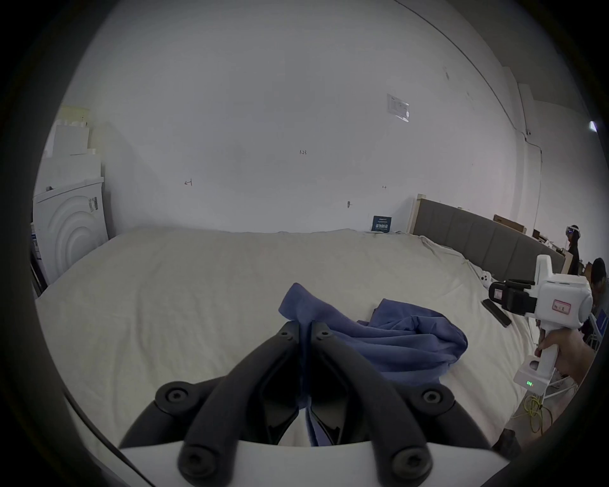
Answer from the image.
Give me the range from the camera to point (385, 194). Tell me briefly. I'd say 1177 mm.
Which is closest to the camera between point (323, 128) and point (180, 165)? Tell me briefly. Closer: point (180, 165)
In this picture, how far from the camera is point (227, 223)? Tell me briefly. It's roughly 971 mm from the lens.
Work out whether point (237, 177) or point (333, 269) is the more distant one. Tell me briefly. It would be point (237, 177).
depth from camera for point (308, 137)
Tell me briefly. Looks like 912 mm.
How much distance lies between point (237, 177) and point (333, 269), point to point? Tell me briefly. Roughly 702 mm.
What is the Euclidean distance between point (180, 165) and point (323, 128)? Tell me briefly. Roughly 844 mm in a straight line.
